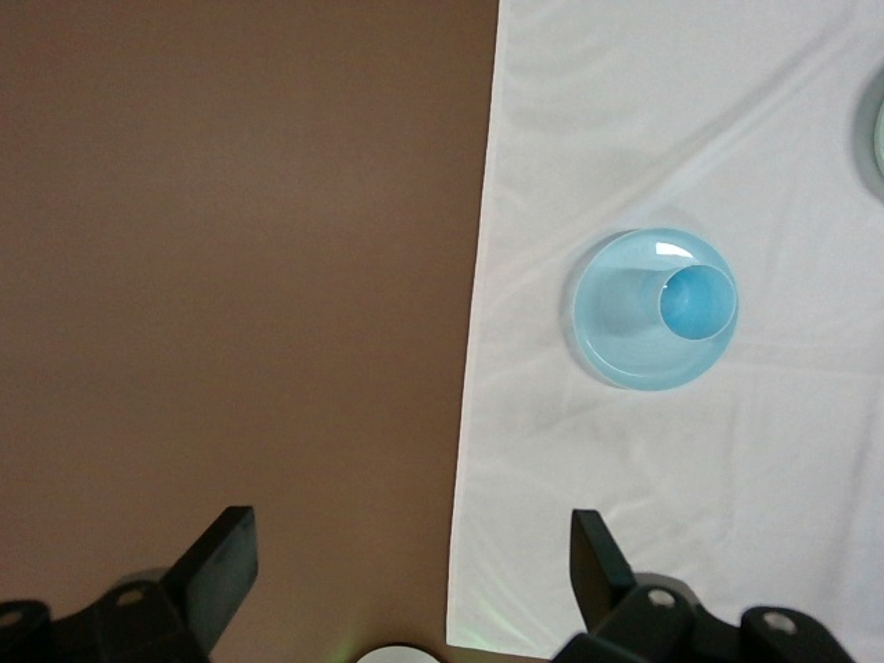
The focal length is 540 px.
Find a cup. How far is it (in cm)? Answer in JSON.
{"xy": [698, 301], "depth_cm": 58.9}
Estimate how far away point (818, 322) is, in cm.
61.3
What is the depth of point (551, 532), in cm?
66.5
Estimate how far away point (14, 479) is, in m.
0.68
